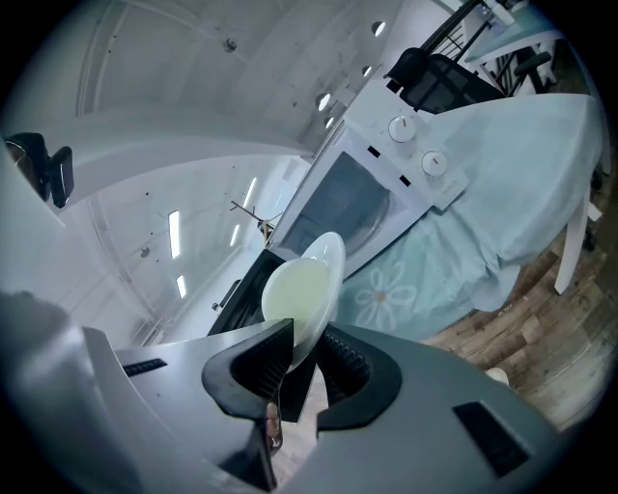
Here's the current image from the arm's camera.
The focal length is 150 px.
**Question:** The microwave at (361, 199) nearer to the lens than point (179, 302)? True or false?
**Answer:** True

